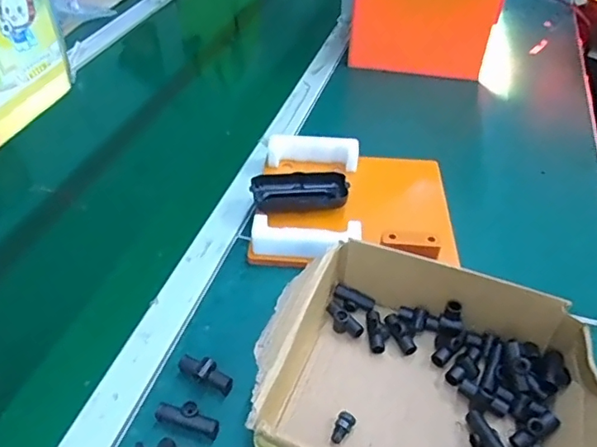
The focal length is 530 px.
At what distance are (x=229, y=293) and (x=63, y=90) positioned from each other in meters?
0.278

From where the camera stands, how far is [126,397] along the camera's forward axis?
1.473 ft

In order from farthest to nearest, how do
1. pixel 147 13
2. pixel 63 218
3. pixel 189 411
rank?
pixel 147 13
pixel 63 218
pixel 189 411

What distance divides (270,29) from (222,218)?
3.937 feet

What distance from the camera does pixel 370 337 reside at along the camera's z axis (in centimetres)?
49.1

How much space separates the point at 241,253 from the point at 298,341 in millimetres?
135

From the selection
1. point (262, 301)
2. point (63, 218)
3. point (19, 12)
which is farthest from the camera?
point (63, 218)

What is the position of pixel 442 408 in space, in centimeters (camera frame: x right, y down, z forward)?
(12.1, 15.7, 45.4)

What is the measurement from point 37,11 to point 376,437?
0.391 metres

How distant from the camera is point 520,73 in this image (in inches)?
36.43

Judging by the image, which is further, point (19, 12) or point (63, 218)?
point (63, 218)

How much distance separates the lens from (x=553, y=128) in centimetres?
83.9

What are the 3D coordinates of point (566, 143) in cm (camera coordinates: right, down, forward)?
(38.7, -11.6, 78.9)

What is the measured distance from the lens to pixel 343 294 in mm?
519

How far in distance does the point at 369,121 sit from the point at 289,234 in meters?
0.297

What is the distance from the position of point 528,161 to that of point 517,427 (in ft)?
1.312

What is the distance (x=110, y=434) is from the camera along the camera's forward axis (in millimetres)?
425

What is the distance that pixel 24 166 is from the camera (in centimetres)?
142.5

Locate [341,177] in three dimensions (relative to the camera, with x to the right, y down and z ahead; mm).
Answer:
(51, -55, 633)

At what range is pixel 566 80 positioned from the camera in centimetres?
91.7

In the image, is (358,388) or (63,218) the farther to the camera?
(63,218)

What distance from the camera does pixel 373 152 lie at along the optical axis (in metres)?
0.720

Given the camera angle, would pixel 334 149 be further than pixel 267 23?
No
